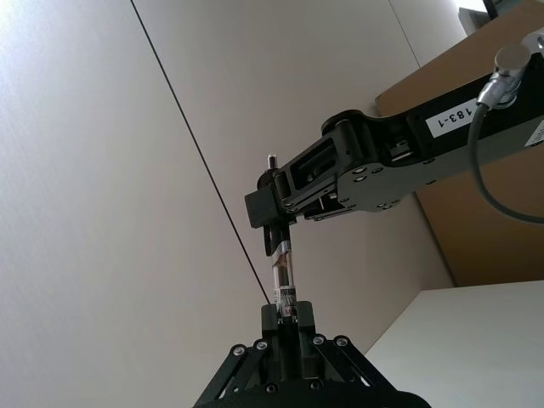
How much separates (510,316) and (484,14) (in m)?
1.527

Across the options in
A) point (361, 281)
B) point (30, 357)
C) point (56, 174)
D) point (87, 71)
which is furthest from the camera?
point (361, 281)

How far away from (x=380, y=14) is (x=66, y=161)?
3.268 ft

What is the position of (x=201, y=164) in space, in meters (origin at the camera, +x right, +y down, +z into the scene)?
(-0.125, -0.059, 0.577)

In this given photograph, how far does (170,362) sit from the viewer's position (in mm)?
464

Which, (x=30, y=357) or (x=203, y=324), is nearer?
(x=30, y=357)

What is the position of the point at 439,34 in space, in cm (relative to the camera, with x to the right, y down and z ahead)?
(63.0, -62.5, 126.1)

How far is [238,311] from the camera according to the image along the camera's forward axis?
21.46 inches

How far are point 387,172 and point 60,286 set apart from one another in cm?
43.3

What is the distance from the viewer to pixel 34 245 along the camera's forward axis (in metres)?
0.412

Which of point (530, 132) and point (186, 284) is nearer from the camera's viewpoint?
point (530, 132)

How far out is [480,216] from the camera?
0.807 metres

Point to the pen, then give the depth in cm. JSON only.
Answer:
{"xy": [282, 276], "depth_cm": 17.7}

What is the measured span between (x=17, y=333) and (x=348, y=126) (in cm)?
44.3

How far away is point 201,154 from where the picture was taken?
1.910 ft

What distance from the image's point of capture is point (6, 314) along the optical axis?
14.94 inches

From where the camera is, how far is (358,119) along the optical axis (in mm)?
145

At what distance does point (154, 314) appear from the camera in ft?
1.544
